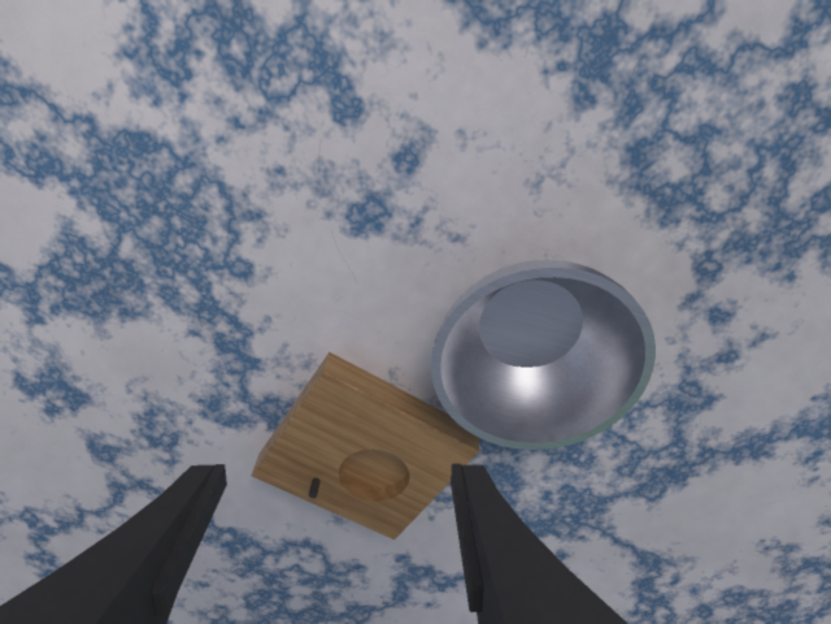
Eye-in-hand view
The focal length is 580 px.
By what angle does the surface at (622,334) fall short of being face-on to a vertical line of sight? 61°
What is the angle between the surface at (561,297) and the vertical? 89°
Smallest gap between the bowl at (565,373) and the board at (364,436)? 1.2 inches
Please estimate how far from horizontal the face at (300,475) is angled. 0°
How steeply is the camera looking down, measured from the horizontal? 60°
